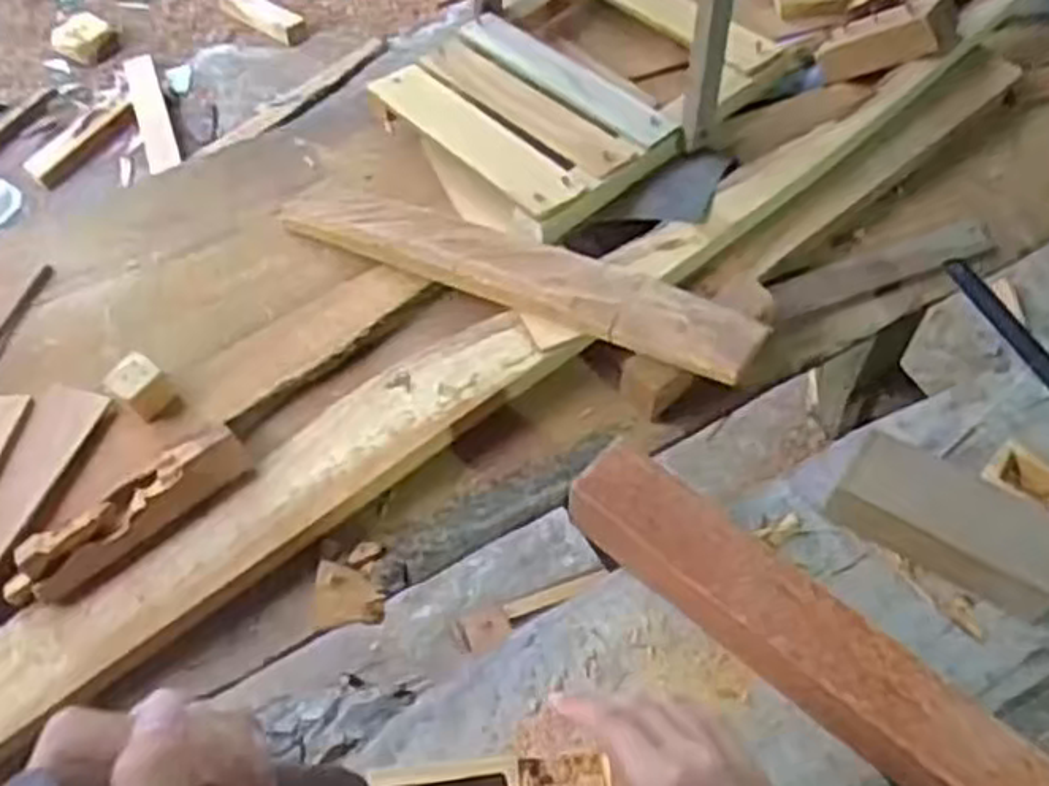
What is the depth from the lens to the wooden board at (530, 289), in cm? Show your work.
Edge pixels: (310, 196), (755, 354)
Physical size across the line of sight ~ 31.4 cm
Size in the image = sqrt((755 - 310)**2 + (354 - 196)**2) = 472 px
Focal length ~ 1050 px
Depth = focal length * physical size / size in the image = 1050 * 31.4 / 472 = 69.9 cm
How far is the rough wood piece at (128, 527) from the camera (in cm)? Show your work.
Edge pixels: (4, 598), (240, 440)
Physical size across the line of sight ~ 16.7 cm
Size in the image = sqrt((240 - 4)**2 + (598 - 440)**2) = 284 px
Depth = focal length * physical size / size in the image = 1050 * 16.7 / 284 = 61.7 cm
